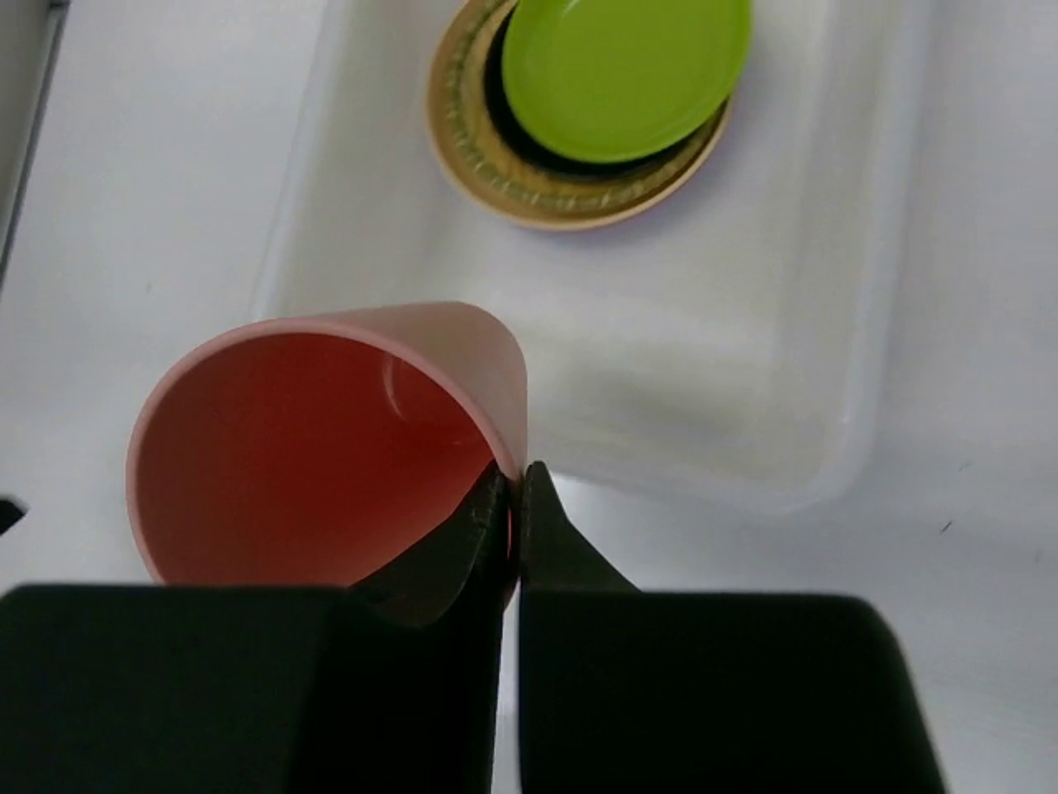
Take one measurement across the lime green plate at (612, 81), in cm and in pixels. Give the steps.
Real span ~ 14.0 cm
Edges: (505, 81), (736, 81)
Span in the image = 736 - 505 = 231 px
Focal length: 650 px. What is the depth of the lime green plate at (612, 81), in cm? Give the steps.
Distance from the camera = focal length * real span / span in the image = 650 * 14.0 / 231 = 39.4 cm
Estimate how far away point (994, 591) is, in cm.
35.8
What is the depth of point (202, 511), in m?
0.16
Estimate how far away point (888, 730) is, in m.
0.03
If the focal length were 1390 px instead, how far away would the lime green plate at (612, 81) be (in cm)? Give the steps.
Distance from the camera = focal length * real span / span in the image = 1390 * 14.0 / 231 = 84.2 cm
